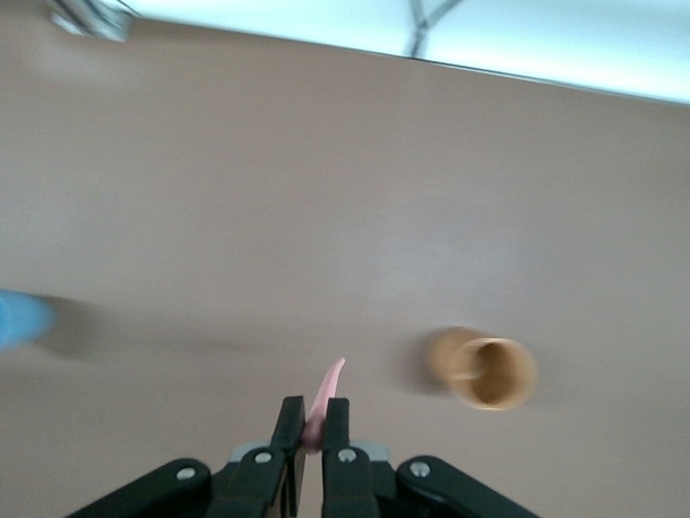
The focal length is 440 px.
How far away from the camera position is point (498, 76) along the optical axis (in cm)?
61.0

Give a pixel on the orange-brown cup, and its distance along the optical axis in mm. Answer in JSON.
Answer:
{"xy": [486, 372], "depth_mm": 564}

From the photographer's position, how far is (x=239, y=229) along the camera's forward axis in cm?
59.2

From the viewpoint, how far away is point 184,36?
0.600 meters

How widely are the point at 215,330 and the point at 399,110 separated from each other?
392 millimetres

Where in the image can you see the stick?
[327, 393]

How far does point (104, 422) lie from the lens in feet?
1.892

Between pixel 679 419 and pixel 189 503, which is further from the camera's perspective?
pixel 679 419

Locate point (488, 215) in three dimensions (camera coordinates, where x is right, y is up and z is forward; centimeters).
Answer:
(19.7, 6.0, 60.1)

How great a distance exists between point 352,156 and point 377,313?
8.54 inches

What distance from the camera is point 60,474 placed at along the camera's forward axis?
1.878 feet

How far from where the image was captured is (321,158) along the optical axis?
599mm

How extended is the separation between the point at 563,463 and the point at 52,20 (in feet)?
3.032

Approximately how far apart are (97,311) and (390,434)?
42.7cm

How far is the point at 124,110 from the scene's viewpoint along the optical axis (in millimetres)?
593

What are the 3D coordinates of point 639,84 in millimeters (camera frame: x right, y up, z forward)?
(414, 246, 611)

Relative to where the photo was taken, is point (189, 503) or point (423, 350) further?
point (423, 350)

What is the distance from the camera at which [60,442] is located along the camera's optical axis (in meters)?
0.574
